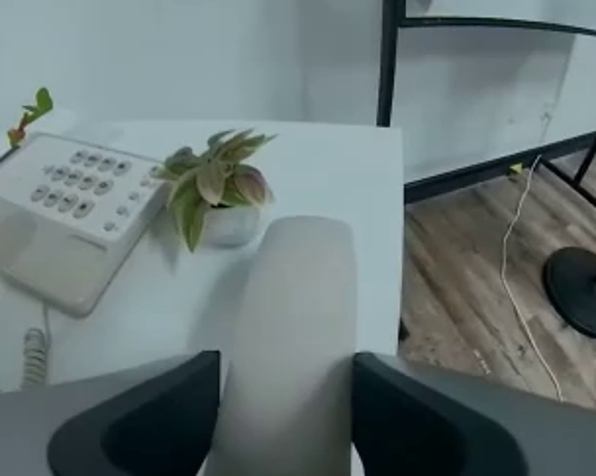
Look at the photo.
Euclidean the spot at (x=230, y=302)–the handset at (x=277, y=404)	108 mm
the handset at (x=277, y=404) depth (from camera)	92 mm
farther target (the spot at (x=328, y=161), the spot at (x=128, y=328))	the spot at (x=328, y=161)
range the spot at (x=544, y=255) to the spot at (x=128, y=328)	1380 mm
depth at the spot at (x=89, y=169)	242 mm
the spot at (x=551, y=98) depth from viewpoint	1043 mm
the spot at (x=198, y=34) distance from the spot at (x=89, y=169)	574 mm
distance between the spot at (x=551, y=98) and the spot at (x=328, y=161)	1493 mm
